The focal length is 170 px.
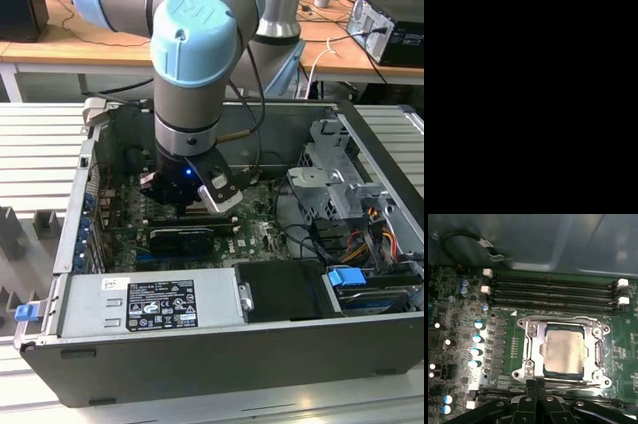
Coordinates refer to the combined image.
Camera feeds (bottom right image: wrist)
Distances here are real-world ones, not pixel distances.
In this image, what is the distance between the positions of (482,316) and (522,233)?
9.5 centimetres

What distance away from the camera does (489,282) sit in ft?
0.603

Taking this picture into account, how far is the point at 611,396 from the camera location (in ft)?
0.588

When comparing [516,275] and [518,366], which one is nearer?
[518,366]

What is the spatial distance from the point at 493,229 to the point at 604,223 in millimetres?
90

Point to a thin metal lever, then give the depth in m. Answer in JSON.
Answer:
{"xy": [578, 387], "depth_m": 0.178}

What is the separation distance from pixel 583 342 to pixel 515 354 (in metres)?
0.072

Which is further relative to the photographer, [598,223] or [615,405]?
[615,405]

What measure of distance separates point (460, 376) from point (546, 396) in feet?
0.334

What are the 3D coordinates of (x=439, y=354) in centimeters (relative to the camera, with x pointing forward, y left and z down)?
(18.0, 10.1, 3.8)

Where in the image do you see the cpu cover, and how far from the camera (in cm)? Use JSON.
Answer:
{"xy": [532, 345], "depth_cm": 18.2}

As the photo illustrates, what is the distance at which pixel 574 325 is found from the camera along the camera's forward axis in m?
0.189

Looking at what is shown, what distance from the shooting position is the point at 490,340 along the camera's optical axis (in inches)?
7.26

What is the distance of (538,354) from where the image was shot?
17.9 cm

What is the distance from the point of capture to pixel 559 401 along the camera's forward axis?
0.116 m

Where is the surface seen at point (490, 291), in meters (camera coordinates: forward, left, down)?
(0.184, 0.046, -0.029)

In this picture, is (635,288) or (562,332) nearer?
(562,332)

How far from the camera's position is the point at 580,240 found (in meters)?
0.153

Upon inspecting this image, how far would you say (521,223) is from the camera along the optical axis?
0.141 m
